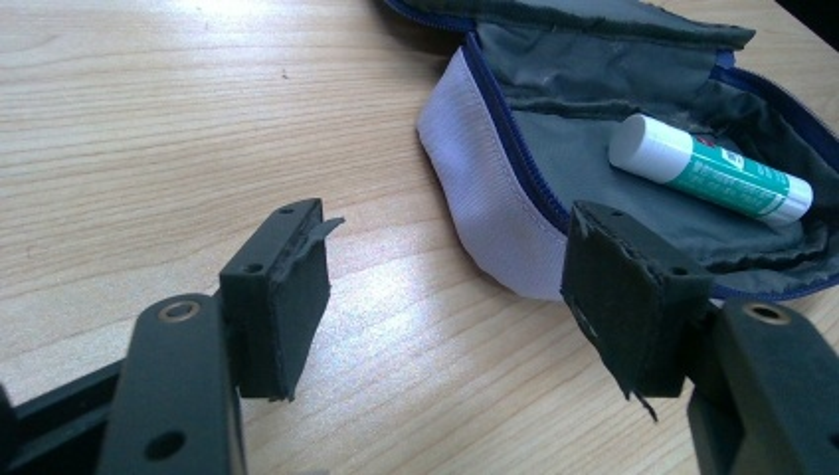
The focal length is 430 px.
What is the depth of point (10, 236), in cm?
11.4
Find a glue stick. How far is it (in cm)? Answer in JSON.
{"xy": [653, 149], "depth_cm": 19.2}
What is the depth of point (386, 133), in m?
0.179
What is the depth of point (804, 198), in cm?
20.6
